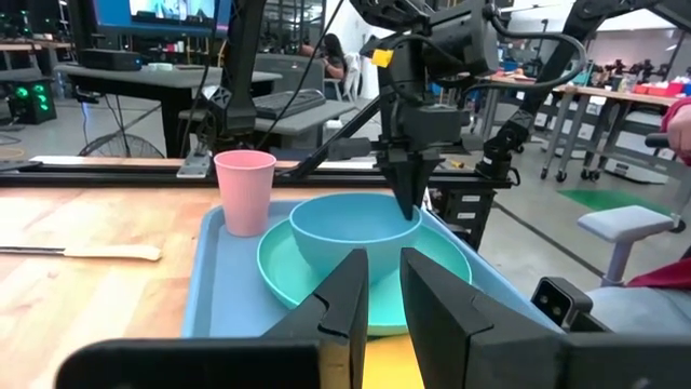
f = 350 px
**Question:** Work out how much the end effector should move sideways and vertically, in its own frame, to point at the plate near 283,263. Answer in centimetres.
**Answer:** It's 9.1 cm left and 16.5 cm down.

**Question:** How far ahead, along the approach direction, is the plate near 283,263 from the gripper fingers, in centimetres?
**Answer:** I'd say 27.8 cm.

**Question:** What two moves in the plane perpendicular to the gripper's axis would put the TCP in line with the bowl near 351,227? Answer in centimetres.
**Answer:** Go 0.7 cm left and 13.8 cm down.

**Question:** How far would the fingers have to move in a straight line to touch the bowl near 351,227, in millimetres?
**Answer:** 350 mm in a straight line.

